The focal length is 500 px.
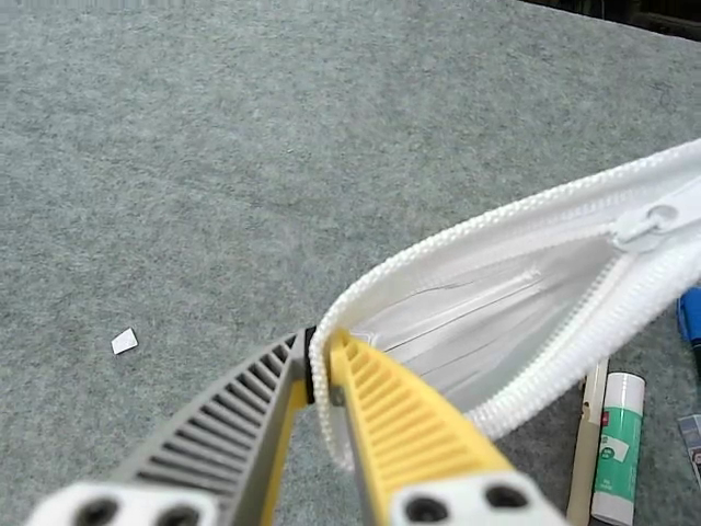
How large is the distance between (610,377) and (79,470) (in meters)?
0.32

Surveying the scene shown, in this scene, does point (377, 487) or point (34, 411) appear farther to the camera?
point (34, 411)

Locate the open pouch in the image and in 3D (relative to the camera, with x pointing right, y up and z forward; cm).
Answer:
(494,318), at (4.6, -1.8, 14.7)

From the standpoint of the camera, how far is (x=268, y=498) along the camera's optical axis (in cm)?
9.5

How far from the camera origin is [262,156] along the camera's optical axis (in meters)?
0.38

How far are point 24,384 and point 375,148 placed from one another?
285 millimetres

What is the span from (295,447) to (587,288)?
20.7 centimetres

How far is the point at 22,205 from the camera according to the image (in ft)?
1.17

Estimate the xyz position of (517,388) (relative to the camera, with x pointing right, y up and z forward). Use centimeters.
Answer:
(4.6, -3.4, 12.8)

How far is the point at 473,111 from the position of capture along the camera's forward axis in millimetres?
403

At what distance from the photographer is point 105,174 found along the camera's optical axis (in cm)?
37.0

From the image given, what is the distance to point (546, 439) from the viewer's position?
29.4 cm

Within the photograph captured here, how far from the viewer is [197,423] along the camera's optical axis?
9.6 cm

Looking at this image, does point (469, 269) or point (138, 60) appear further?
point (138, 60)

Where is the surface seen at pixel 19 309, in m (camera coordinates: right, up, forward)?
(-0.208, -0.034, 0.324)

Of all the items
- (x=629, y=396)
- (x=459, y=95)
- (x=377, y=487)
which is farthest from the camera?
(x=459, y=95)

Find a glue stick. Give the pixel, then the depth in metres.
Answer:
[617,438], 0.279 metres

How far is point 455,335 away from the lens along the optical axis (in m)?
0.15

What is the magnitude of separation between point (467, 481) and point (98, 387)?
28.5 cm

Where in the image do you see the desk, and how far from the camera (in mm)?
(164, 164), 374 mm
